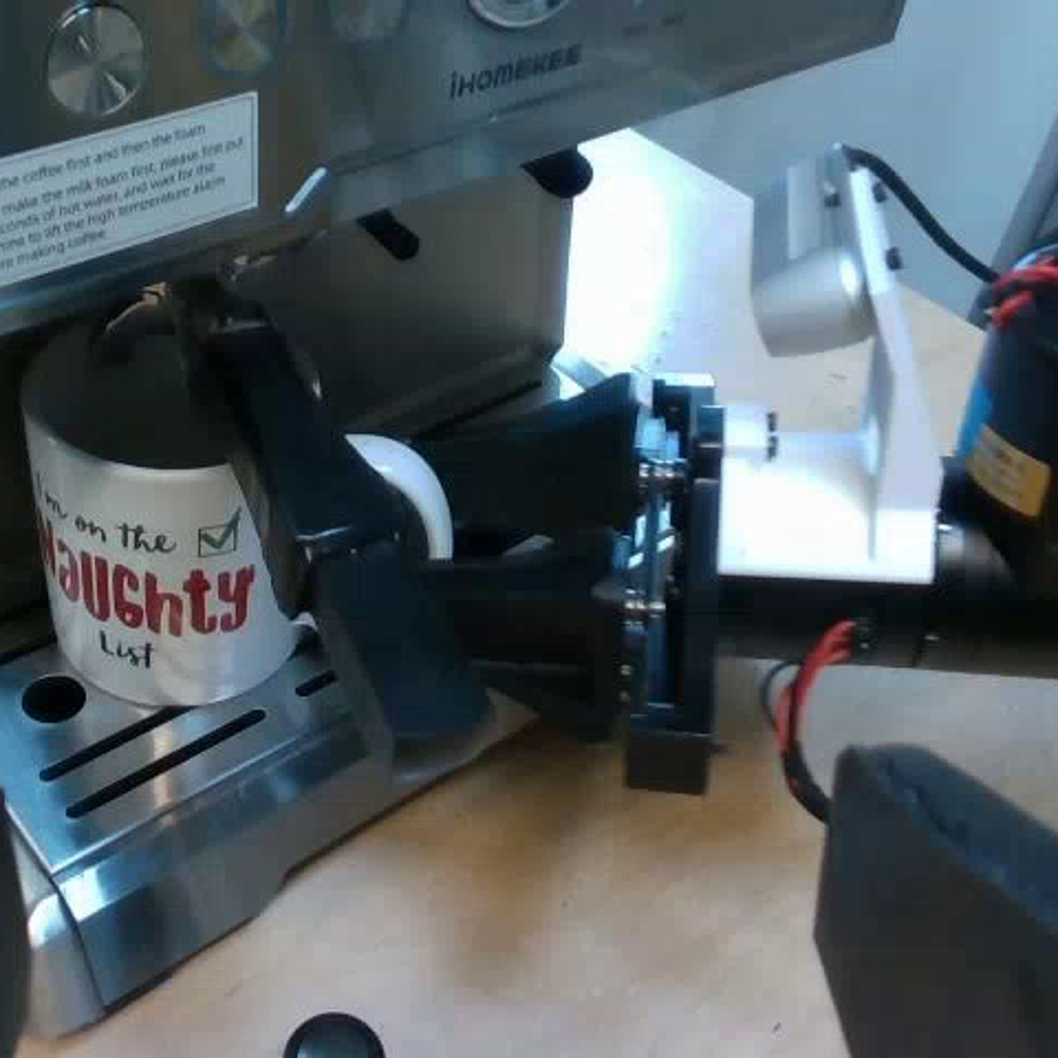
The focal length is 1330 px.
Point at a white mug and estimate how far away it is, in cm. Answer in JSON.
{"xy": [168, 618], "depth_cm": 37.3}
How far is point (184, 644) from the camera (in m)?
0.38
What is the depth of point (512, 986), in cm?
40.9
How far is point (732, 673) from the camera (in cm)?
51.0
